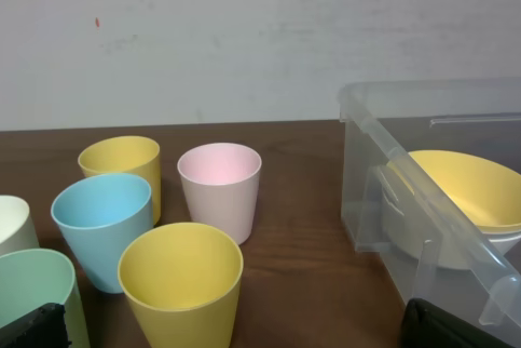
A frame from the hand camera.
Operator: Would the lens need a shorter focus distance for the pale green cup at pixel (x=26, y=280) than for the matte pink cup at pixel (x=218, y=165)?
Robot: Yes.
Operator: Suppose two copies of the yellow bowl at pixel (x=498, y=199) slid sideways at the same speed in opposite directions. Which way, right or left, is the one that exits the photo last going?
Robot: Left.
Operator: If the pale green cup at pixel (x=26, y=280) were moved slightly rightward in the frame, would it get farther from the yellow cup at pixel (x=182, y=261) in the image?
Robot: No.
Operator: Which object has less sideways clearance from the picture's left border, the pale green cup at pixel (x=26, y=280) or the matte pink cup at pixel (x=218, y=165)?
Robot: The pale green cup.
